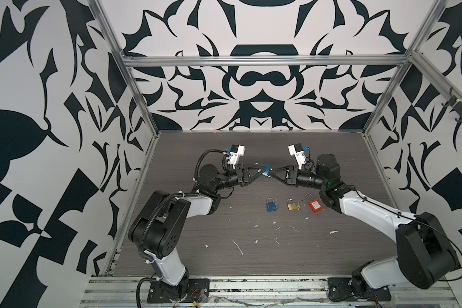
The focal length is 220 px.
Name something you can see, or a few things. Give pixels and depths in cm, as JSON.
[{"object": "brass padlock", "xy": [291, 205], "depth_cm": 96.5}, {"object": "blue padlock", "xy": [271, 206], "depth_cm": 95.0}, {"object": "red safety padlock", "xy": [315, 208], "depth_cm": 93.6}, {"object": "aluminium base rail", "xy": [232, 290], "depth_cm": 76.6}]
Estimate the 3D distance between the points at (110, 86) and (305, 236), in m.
0.980
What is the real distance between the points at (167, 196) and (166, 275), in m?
0.226
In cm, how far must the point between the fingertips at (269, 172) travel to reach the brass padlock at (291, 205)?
26.7
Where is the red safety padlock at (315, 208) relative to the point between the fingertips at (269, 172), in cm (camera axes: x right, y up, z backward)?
20.5, -16.1, -15.4
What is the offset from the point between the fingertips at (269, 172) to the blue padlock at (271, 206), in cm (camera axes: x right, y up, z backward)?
2.5, -15.8, -16.9
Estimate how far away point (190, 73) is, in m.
1.015
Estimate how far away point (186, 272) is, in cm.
67.5
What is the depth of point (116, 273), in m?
0.800
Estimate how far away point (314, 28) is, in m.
0.877
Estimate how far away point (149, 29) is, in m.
0.868
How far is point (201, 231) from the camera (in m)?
0.893
